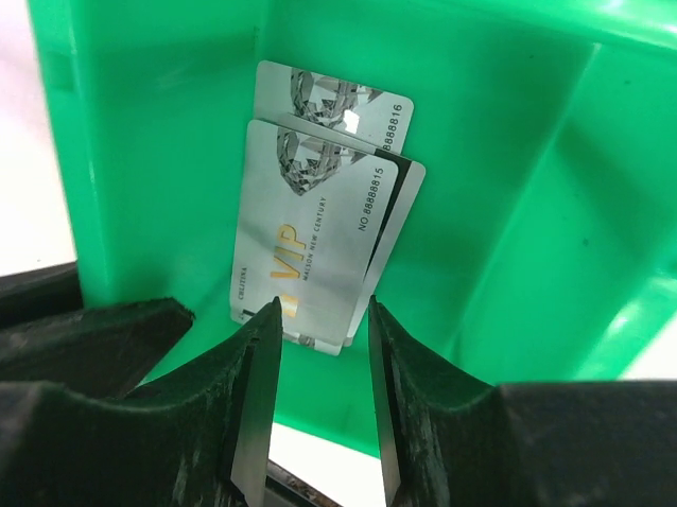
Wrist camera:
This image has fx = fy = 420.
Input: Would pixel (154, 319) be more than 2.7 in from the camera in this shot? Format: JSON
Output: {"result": true}
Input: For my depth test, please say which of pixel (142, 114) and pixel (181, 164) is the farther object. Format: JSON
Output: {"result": "pixel (181, 164)"}
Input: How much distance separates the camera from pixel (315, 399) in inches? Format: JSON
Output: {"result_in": 7.5}
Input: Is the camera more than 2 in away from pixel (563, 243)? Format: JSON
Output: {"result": true}
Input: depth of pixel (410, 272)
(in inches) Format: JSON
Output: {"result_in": 6.7}
